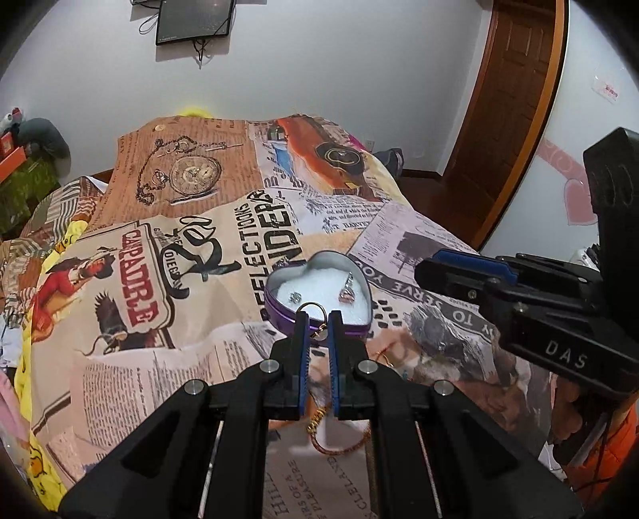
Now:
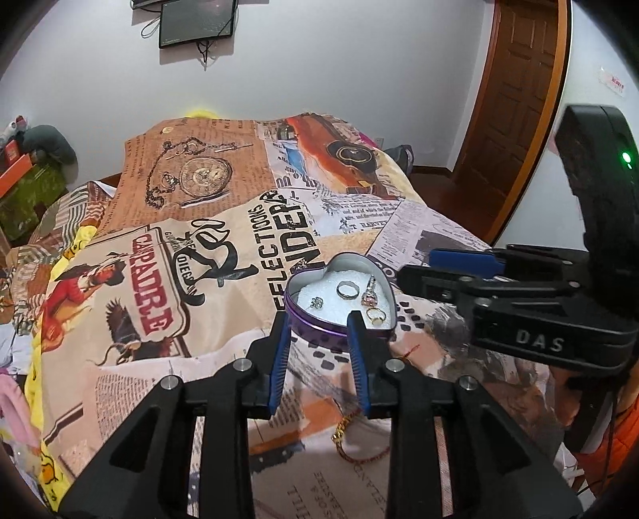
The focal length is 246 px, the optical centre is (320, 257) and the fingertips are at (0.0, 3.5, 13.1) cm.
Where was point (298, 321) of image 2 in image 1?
[277, 315]
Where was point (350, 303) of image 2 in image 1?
[327, 299]
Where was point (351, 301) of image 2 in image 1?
[328, 297]
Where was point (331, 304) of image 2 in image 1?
[309, 300]
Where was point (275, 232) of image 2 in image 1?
[259, 230]
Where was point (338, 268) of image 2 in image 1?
[318, 266]
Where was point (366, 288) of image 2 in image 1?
[344, 285]
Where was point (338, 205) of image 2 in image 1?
[321, 205]
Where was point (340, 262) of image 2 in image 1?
[320, 260]
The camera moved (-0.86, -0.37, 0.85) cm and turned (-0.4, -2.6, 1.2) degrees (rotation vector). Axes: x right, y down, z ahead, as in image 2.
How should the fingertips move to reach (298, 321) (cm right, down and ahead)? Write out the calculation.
In image 1: (277, 315)
Lens distortion: small
With the camera's turn undone = (277, 315) rotated by (0.4, 2.6, -1.2) degrees = (290, 314)
Parallax in x = 290 - 298 = -8 px, too small to triangulate
Estimated depth ≈ 19.3 cm
Right of the camera ≈ -1.7 cm
Down from the camera ≈ 5.2 cm
From the fingertips = (right, down, depth) - fingertips = (-1.7, 5.2, 19.3) - (0.0, 3.5, 13.1) = (-1.7, 1.7, 6.2) cm
Between the fingers? no
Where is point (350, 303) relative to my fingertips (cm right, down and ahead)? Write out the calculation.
In image 1: (327, 299)
Lens distortion: small
With the camera's turn undone = (327, 299) rotated by (0.4, 2.6, -1.2) degrees = (339, 297)
Parallax in x = 339 - 350 = -11 px
Pixels from centre = 339 - 320 = 19 px
Depth = (focal length · move right - pixels from centre · move ahead) / parallax = (246 · (-0.86) - 19 · 0.85) / (-11) = (-211.56 - 16.15) / (-11) = -227.71 / (-11) = 20.7 cm
Right of the camera = (x - centre x) · depth / focal length = (350 - 320) · 20.7 / 246 = 2.5 cm
Down from the camera = (y - centre y) · depth / focal length = (303 - 257) · 20.7 / 246 = 3.9 cm
From the fingertips = (right, down, depth) - fingertips = (2.5, 3.9, 20.7) - (0.0, 3.5, 13.1) = (2.5, 0.4, 7.6) cm
Between the fingers? no
